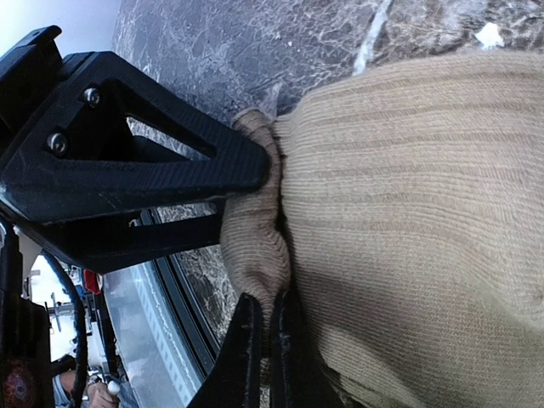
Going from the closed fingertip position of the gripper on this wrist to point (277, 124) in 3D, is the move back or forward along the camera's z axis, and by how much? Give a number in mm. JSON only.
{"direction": "forward", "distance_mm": 20}

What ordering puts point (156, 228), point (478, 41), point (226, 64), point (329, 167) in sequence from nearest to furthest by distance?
1. point (478, 41)
2. point (329, 167)
3. point (156, 228)
4. point (226, 64)

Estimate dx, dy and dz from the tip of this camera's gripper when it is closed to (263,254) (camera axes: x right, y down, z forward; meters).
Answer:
(-0.001, -0.015, 0.005)

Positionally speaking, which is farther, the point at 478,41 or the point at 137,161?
the point at 137,161

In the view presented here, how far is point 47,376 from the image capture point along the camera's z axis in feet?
0.249

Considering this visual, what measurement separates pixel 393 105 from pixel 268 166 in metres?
0.043

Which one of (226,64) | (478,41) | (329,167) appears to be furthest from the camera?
(226,64)

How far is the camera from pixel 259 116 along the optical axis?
10.5cm

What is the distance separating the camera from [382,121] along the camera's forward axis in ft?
0.215

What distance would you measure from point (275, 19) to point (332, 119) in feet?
0.190

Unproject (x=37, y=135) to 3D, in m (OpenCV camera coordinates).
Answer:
(-0.070, -0.021, 0.070)

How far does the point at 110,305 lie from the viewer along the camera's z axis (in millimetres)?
546

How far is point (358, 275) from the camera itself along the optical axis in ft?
0.235

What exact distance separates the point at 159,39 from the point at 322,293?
246 mm

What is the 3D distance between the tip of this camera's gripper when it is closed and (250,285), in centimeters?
0.8

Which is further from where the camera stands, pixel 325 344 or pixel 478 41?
pixel 325 344

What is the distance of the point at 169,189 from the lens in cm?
7.7

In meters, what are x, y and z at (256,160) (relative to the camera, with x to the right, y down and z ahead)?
(-0.002, -0.014, 0.089)

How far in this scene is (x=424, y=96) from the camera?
5.6cm

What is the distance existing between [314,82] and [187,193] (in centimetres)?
5.4

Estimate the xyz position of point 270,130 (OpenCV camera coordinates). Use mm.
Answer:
(3, -27, 102)

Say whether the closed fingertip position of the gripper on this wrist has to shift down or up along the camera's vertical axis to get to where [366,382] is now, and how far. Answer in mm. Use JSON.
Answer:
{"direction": "down", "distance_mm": 20}

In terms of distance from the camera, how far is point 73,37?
48.2 centimetres

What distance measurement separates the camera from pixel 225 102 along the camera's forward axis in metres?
0.133

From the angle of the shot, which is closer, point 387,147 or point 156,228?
point 387,147

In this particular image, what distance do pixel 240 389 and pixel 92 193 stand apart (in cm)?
6.0

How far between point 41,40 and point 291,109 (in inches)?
3.84
